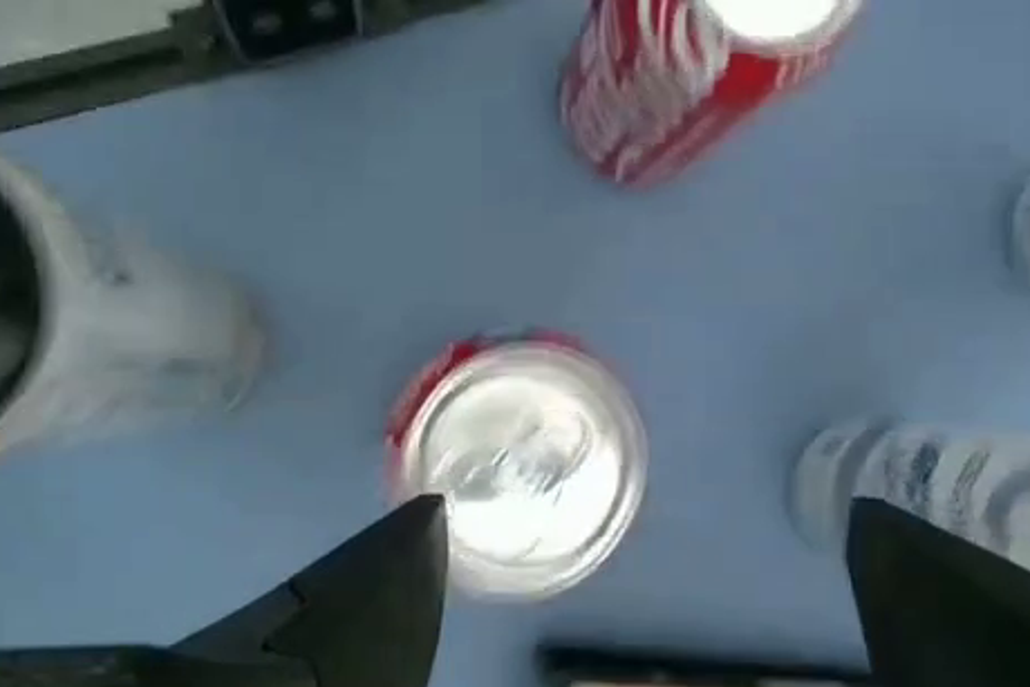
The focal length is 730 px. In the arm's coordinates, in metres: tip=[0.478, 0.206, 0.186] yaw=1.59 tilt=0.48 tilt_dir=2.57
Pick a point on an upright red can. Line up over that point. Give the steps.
Upright red can: pixel (516, 468)
Spot straight below the gripper: (576, 500)
Gap right in the image: about -0.013 m
Gap up in the image: about 0.007 m
Image right, in the arm's axes = (cos(yaw), sin(yaw)) = (cos(1.59), sin(1.59)) = (-0.019, 1.000)
Image up, in the arm's axes = (-sin(yaw), cos(yaw)) = (-1.000, -0.019)
Move = gap right * image right + gap up * image up = -0.013 * (-0.019, 1.000) + 0.007 * (-1.000, -0.019) = (-0.007, -0.013) m
New position = tip + move = (0.478, 0.206) + (-0.007, -0.013) = (0.471, 0.193) m
Length of the move = sqrt((-0.007)^2 + (-0.013)^2) = 0.015 m
Lined up already (within 0.02 m)? 0.015 < 0.02, so yes
